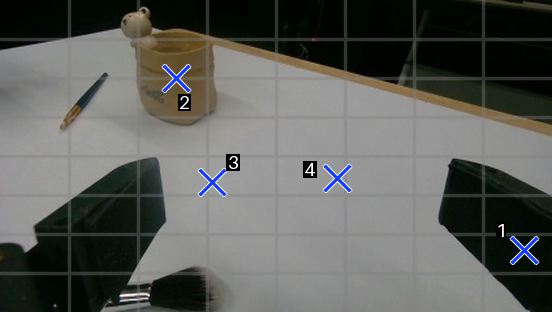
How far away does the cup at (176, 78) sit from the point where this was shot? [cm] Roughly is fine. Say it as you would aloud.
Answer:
Twenty-seven centimetres.
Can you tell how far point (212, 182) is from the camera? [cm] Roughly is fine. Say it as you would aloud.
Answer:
Twenty-three centimetres.
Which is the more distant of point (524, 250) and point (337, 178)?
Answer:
Point (337, 178).
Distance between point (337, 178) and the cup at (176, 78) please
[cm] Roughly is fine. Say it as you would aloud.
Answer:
Eighteen centimetres.
